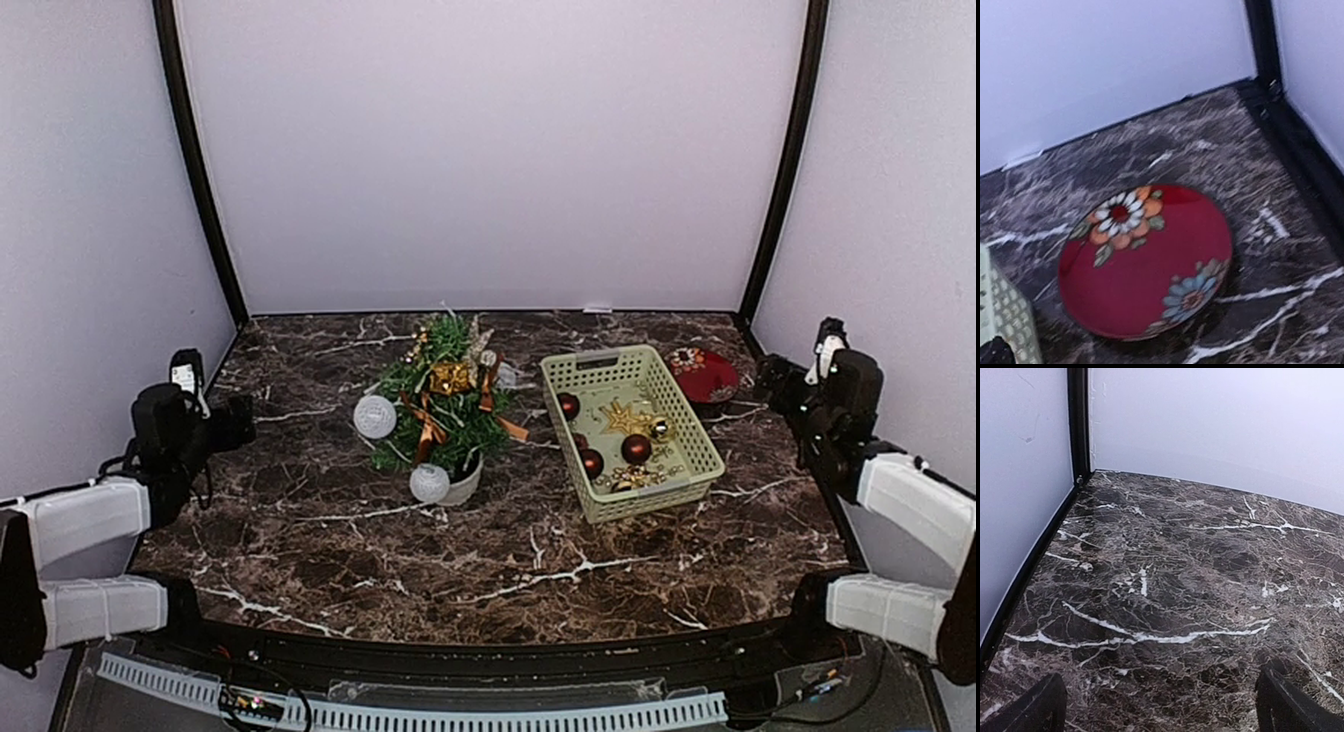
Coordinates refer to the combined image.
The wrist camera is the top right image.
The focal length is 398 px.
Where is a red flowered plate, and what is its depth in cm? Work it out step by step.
Location: (1143, 260)
Edge pixels: (1063, 302), (1225, 220)
Apparent span = sqrt((1225 - 1063)**2 + (302 - 220)**2) = 182 px
Real span ~ 15.5 cm
Depth = focal length * real span / apparent span = 398 * 15.5 / 182 = 33.9 cm
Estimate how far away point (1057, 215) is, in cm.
41.9
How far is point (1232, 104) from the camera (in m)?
0.476
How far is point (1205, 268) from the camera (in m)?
0.312
